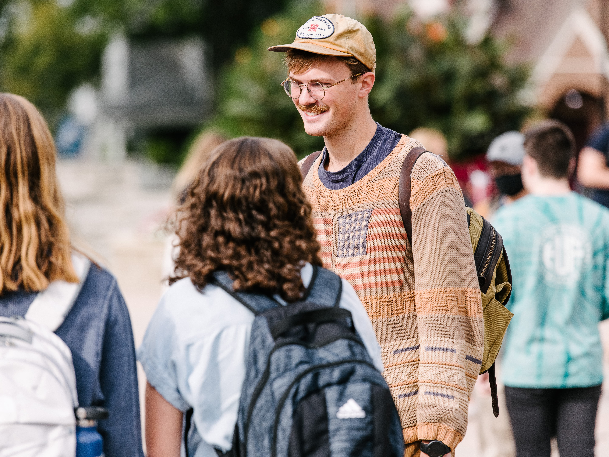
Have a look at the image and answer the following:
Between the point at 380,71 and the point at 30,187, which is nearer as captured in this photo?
the point at 30,187

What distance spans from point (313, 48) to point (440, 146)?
888 cm

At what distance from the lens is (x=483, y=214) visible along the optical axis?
1257 centimetres

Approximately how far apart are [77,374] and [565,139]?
164 inches

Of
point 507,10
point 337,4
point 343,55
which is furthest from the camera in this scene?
point 507,10

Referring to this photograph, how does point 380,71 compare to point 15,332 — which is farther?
point 380,71

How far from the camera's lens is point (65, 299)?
3935 millimetres

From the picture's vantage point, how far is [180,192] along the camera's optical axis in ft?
26.7

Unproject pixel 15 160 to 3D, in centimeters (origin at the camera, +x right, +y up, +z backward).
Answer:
(-76, 18, -406)

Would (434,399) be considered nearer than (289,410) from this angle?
No

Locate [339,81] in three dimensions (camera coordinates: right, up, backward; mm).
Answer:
(114, 470, -4950)

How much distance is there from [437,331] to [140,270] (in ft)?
68.9

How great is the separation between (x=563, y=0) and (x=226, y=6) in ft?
79.4

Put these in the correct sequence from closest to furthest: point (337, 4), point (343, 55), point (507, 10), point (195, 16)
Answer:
1. point (343, 55)
2. point (337, 4)
3. point (507, 10)
4. point (195, 16)

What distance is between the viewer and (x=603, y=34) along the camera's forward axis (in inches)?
1682

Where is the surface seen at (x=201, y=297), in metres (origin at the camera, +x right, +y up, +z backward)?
(-0.25, -0.17, -3.77)

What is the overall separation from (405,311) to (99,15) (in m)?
64.1

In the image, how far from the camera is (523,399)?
7.32 meters

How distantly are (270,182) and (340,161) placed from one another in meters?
1.38

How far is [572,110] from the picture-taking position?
49.5m

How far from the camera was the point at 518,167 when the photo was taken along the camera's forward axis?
9.59m

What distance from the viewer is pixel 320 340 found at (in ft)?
11.9

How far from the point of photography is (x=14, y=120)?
408cm
